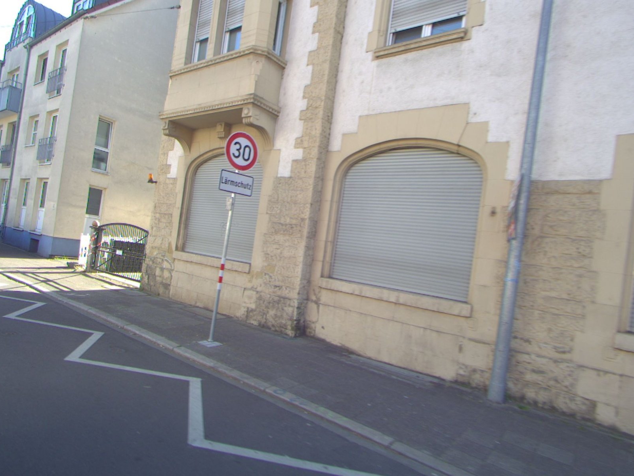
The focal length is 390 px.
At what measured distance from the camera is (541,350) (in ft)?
16.6

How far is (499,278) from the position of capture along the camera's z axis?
547 cm

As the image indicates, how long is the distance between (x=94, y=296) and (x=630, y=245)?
9928mm

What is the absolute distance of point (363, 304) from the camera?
21.8ft

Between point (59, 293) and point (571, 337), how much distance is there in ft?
32.1

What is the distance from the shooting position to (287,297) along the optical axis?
726 centimetres

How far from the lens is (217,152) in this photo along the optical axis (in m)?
9.08

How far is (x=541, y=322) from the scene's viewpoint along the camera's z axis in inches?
201

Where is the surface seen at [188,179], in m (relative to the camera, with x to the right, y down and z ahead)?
(-3.19, -1.39, 9.61)

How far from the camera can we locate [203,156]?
9331mm

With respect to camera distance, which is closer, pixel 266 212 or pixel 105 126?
pixel 266 212

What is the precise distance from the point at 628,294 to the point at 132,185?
17067 millimetres

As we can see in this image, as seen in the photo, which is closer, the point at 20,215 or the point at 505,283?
the point at 505,283

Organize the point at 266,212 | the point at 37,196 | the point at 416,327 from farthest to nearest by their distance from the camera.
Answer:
the point at 37,196 → the point at 266,212 → the point at 416,327

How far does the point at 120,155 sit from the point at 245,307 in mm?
11839

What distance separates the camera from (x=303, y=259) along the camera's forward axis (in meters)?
7.18

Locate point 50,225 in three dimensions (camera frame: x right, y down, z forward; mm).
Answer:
(-10237, -473, 14725)

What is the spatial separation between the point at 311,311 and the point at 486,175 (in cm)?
368

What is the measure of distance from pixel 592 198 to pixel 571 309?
4.43ft

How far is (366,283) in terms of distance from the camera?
6.90 metres

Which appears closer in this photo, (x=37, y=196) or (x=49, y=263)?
(x=49, y=263)

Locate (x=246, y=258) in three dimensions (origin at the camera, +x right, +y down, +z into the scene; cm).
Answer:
(-151, 43, 831)

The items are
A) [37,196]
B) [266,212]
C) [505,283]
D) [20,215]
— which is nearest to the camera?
[505,283]
